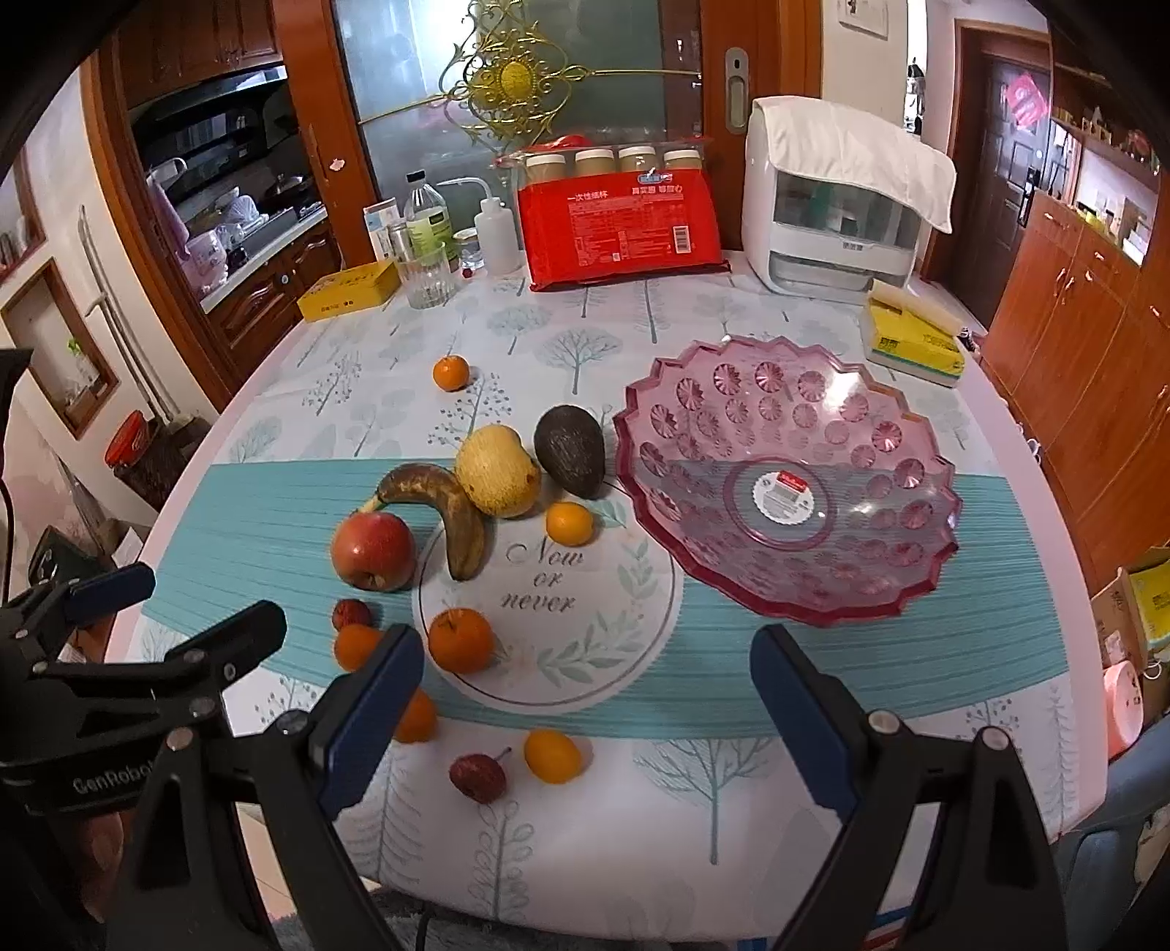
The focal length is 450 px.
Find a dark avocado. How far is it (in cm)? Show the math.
Position in the image: (570, 447)
Opposite edges: (569, 405), (569, 491)
Apparent size = 491 - 405 = 86 px
Actual size: about 7.2 cm
Depth = focal length * actual size / apparent size = 450 * 7.2 / 86 = 37.7 cm
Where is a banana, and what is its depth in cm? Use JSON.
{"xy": [424, 483], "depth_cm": 35.6}
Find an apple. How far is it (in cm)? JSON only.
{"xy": [371, 549], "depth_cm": 29.1}
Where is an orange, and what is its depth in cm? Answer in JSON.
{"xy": [461, 638], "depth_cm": 26.7}
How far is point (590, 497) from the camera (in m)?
0.367
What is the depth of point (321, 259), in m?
1.471
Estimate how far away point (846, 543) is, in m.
0.309
